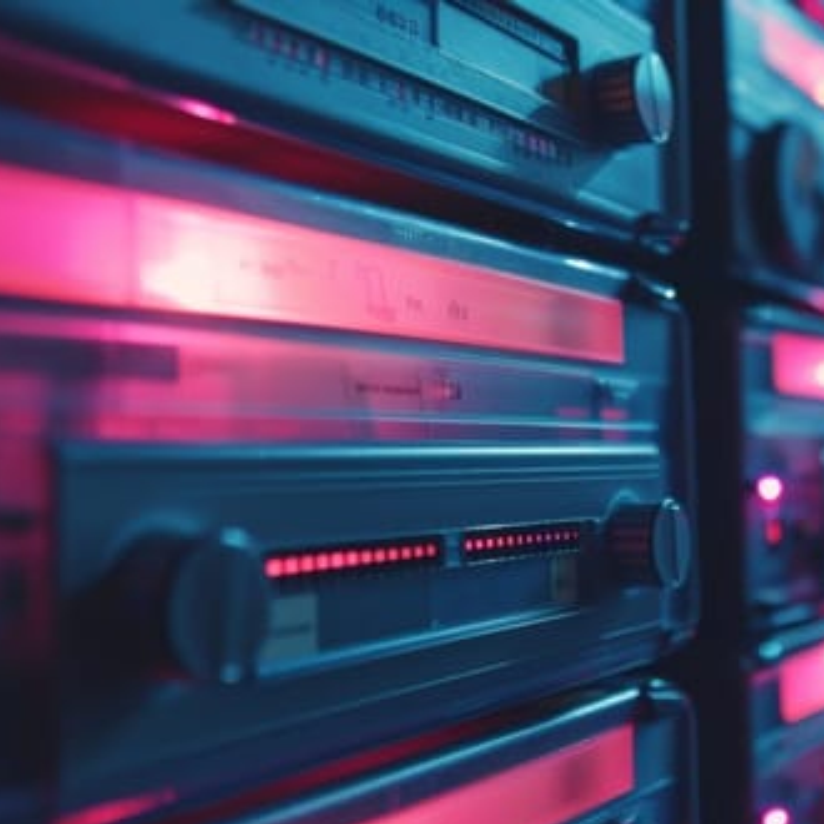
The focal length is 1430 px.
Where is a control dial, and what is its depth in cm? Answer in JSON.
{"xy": [203, 603], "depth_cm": 30.9}
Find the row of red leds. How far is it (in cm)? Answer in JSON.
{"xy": [350, 558], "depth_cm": 36.7}
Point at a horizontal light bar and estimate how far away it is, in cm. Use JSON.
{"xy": [161, 253], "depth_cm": 33.5}
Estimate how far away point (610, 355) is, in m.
0.489
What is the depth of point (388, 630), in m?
0.375
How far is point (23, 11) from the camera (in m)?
0.300
